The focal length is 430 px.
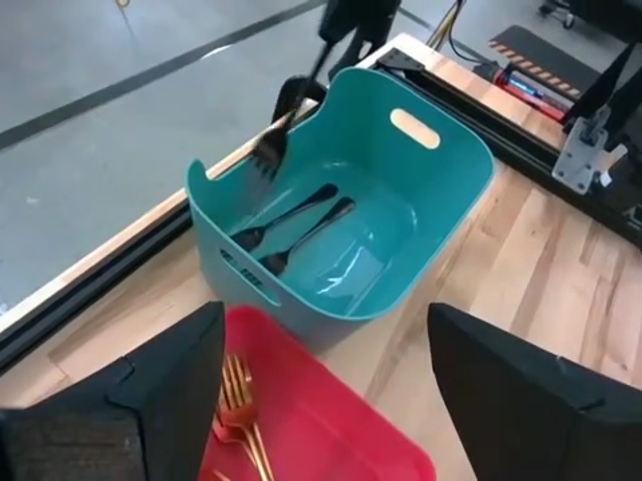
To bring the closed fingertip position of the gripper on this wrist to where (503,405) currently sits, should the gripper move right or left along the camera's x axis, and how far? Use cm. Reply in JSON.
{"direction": "right", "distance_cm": 3.0}

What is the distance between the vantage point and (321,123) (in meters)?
0.470

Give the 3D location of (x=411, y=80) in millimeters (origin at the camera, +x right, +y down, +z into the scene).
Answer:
(136, -244, 673)

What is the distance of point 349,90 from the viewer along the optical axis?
46.1 centimetres

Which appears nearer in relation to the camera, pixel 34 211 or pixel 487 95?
pixel 487 95

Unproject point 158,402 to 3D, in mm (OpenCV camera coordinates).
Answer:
(-24, 24, 62)

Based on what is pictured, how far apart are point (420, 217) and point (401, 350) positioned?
159 mm

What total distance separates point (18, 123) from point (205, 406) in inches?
71.10

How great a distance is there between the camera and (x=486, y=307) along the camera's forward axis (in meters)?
0.474

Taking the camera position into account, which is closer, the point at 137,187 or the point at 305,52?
the point at 137,187

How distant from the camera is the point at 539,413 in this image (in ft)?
0.227

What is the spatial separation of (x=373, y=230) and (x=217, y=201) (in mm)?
184

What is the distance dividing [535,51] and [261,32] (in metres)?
1.803

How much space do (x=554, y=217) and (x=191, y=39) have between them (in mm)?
1955

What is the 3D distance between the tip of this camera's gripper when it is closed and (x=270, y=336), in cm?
22.9

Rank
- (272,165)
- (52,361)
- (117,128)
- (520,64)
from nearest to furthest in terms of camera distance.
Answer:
(52,361)
(272,165)
(117,128)
(520,64)

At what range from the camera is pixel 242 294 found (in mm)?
341

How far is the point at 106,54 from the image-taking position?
1814 millimetres

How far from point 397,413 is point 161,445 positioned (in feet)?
1.139

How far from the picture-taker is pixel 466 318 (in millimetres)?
97

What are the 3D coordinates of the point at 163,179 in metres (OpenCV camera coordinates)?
(-0.560, -0.216, 1.504)

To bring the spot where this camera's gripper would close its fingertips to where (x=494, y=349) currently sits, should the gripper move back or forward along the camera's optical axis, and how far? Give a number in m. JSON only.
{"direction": "back", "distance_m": 0.028}

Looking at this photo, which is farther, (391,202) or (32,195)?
(32,195)

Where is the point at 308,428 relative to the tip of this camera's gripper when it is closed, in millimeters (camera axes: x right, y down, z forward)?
(-12, 132, 238)

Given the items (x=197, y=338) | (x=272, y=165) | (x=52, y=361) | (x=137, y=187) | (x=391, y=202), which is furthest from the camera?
(x=137, y=187)

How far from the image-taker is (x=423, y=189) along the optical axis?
0.492 metres

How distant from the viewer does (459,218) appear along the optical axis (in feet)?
1.190
